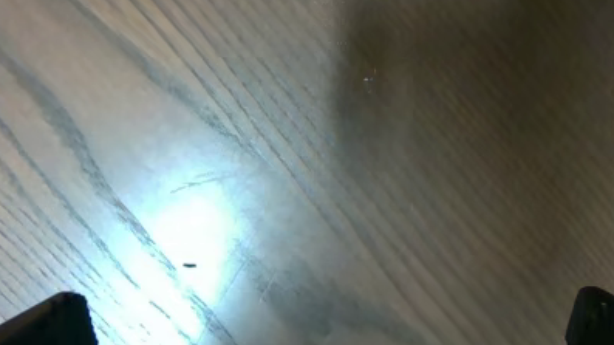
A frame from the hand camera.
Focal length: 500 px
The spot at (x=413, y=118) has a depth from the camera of 22.3 centimeters.
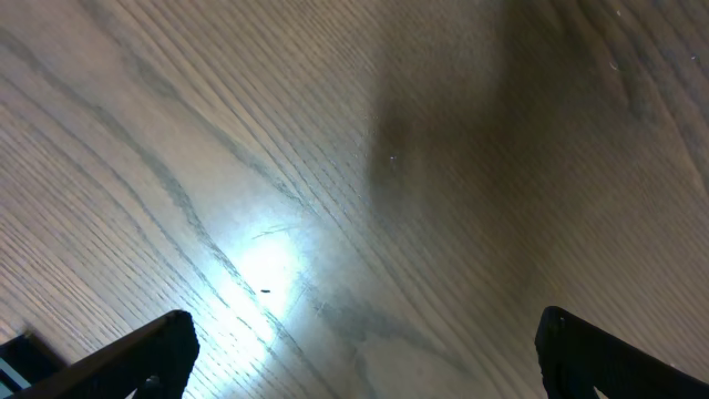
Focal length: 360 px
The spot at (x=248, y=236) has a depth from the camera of 23.4 centimeters.
